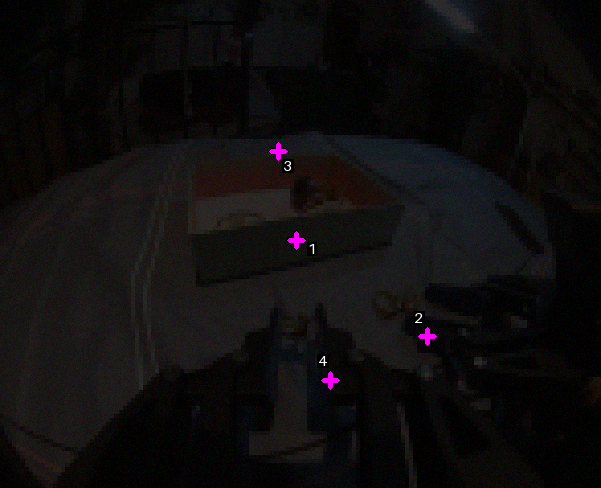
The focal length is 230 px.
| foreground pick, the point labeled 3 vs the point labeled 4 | The point labeled 4 |
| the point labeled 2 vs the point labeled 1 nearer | The point labeled 2 |
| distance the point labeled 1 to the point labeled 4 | 12.5 cm |
